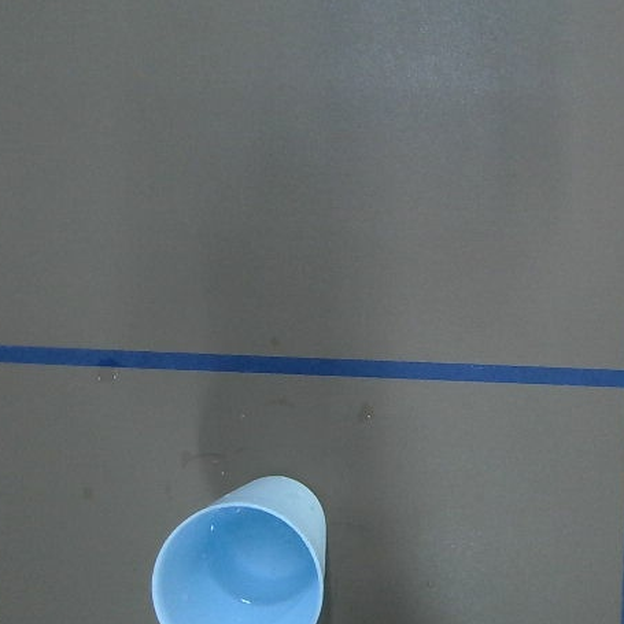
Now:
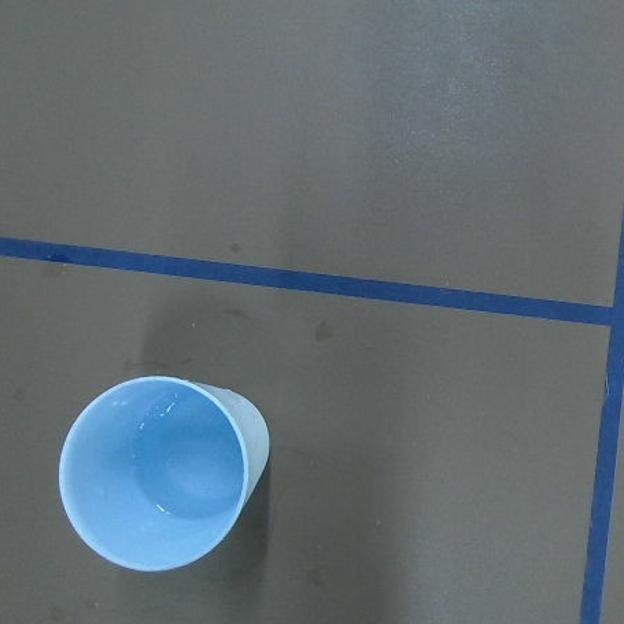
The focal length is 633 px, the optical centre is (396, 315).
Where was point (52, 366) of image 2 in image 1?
[116, 465]
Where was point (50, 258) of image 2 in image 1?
[101, 364]
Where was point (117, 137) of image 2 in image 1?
[151, 244]
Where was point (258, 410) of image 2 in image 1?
[313, 493]
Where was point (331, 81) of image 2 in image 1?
[351, 174]
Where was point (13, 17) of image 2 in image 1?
[36, 133]
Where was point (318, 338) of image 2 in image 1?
[361, 419]
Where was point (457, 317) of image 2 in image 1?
[488, 391]
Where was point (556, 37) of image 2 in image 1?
[564, 114]
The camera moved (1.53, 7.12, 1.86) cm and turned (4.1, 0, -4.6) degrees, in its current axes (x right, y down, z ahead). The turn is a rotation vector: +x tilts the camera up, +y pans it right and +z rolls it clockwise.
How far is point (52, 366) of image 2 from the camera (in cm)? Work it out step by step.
In image 1: (116, 465)
Lens distortion: small
Corrected for the turn = (116, 465) rotated by (-4.1, 0, 4.6) degrees = (98, 490)
Disparity in y = 490 - 366 = 124 px
Pixels from centre = 490 - 315 = 175 px
Depth = (focal length × move down - pixels from centre × move ahead) / disparity = (633 × 7.12 - 175 × 1.86) / 124 = (4506.96 - 325.5) / 124 = 4181.46 / 124 = 33.7 cm
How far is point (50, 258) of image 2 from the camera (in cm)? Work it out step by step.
In image 1: (101, 364)
Lens distortion: small
Corrected for the turn = (101, 364) rotated by (-4.1, 0, 4.6) degrees = (94, 386)
Disparity in y = 386 - 258 = 128 px
Pixels from centre = 386 - 315 = 71 px
Depth = (focal length × move down - pixels from centre × move ahead) / disparity = (633 × 7.12 - 71 × 1.86) / 128 = (4506.96 - 132.06) / 128 = 4374.9 / 128 = 34.2 cm
